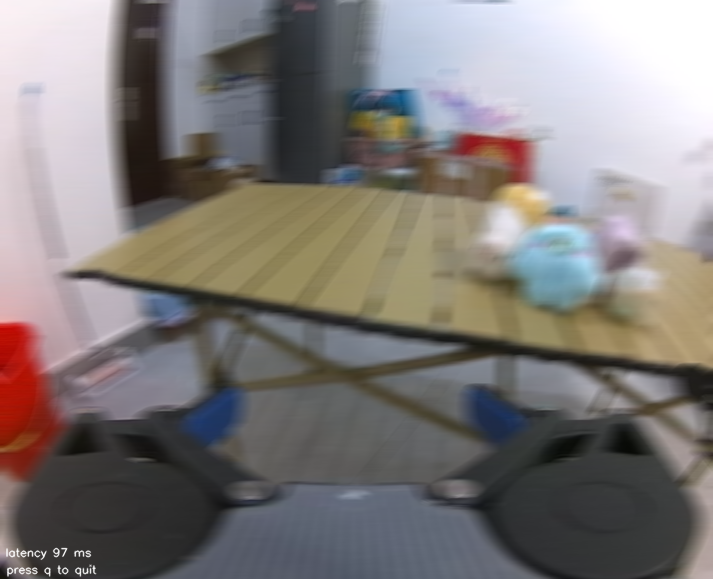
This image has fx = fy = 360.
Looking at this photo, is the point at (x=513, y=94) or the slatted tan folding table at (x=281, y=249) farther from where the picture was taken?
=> the point at (x=513, y=94)
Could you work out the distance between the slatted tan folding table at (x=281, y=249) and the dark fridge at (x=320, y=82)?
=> approximately 199.7 cm
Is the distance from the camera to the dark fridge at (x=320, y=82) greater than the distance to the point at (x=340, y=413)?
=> yep
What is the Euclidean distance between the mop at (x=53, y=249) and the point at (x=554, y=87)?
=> approximately 247.6 cm
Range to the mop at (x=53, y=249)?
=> approximately 65.7 cm
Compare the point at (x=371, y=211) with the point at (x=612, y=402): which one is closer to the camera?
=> the point at (x=371, y=211)
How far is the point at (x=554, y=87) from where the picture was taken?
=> approximately 165.1 cm
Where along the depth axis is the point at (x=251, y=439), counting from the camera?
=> approximately 73.7 cm
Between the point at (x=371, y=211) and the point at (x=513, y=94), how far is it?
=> approximately 189.1 cm
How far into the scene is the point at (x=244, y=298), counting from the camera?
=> approximately 31.3 cm
